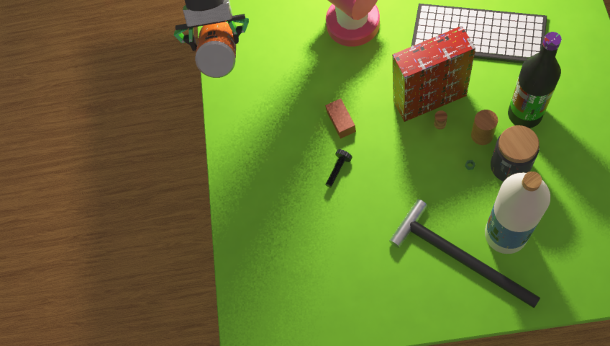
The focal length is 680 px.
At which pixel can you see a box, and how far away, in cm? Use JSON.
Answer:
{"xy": [432, 73], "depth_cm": 139.4}

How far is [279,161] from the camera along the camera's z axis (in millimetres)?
1556

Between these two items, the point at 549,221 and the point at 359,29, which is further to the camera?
the point at 359,29

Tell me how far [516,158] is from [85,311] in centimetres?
163.7

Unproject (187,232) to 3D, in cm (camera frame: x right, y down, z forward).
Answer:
(-42.0, 21.2, 242.5)

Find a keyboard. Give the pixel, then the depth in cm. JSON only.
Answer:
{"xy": [485, 30], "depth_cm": 159.4}

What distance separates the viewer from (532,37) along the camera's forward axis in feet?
5.166

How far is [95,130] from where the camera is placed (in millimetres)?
2632

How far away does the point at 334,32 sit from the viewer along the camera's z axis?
1.624 m

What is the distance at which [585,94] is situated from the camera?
1.519 m

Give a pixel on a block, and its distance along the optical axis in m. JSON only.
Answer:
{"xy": [340, 118], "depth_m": 1.538}

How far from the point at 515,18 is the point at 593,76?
0.224 m

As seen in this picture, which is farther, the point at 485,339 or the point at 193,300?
the point at 193,300

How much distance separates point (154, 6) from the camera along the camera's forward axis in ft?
9.252

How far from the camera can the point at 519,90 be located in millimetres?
1399

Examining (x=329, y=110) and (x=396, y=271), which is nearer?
(x=396, y=271)

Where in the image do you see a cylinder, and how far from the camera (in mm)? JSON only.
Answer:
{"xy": [440, 120], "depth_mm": 1497}

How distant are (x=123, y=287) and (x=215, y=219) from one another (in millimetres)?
1005

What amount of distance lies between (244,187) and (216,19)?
0.430 m

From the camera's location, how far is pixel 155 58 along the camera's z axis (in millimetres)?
2723

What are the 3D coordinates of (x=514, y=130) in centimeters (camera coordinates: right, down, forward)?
(42.6, -8.7, 137.8)
